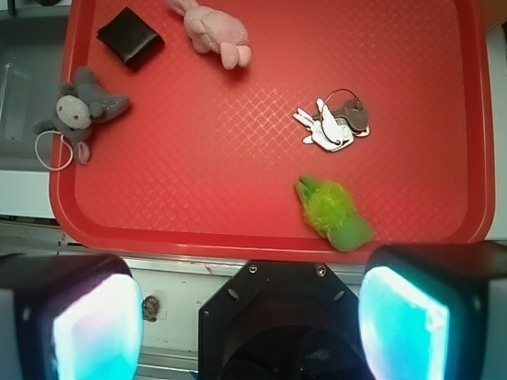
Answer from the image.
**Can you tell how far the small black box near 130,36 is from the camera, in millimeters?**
293

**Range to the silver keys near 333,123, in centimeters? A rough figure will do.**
29

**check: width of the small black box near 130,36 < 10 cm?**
yes

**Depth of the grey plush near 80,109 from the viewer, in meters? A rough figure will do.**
0.27

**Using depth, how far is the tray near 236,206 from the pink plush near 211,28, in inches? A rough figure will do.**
7

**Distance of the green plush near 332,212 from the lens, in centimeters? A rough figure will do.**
26

